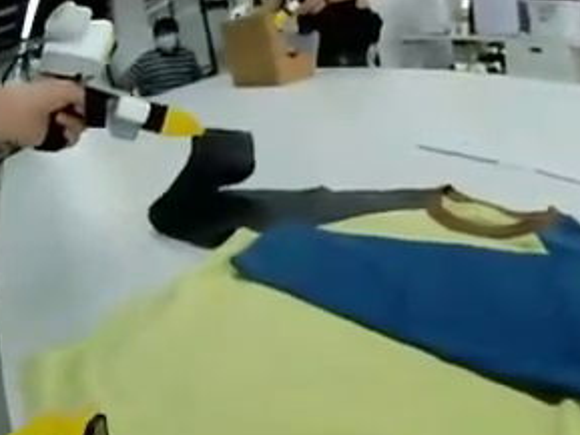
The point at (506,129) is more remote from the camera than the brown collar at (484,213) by 22.8 centimeters.
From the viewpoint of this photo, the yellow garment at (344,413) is 21.9 centimeters away.
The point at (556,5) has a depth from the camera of 179.1 centimeters.
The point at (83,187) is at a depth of 74.4 centimeters.
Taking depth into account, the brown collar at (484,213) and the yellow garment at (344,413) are 24.2 centimeters apart.
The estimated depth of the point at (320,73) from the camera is 144.3 centimeters.
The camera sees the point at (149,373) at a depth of 27.7 centimeters.
